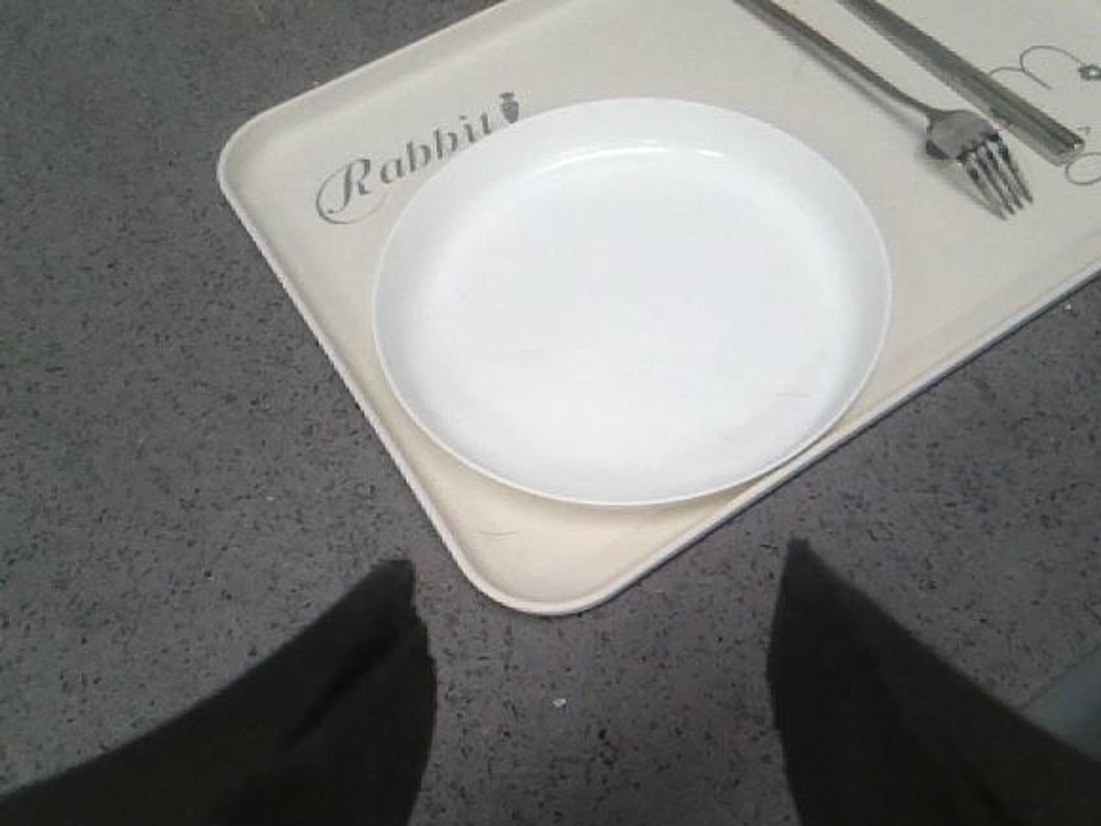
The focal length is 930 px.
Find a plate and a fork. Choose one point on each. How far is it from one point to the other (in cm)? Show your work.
Plate: pixel (634, 289), depth ≈ 35.3 cm
Fork: pixel (963, 137), depth ≈ 36.7 cm
Offset in the image plane ≈ 14.2 cm
Depth offset = 36.7 - 35.3 = 1.4 cm
Total distance = √(offset in the image plane² + depth offset²) = √(14.2² + 1.4²) = 14.3 cm
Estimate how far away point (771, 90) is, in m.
0.41
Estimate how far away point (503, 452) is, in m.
0.32
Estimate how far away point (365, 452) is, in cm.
32.7
